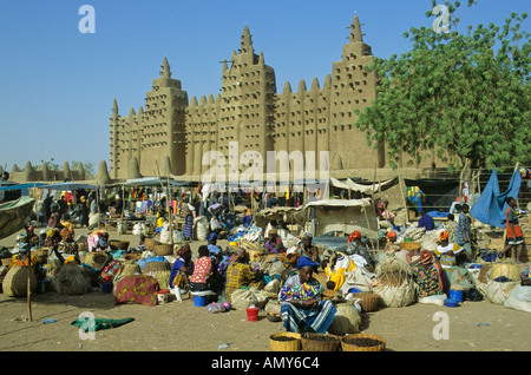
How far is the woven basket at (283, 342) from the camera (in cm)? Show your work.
Edge pixels: (269, 341), (301, 341)
Actual size ≈ 35.8 cm
Size in pixels = 301 - 269 = 32 px
Focal length ≈ 500 px
Depth = focal length * actual size / size in pixels = 500 * 35.8 / 32 = 559.4 cm
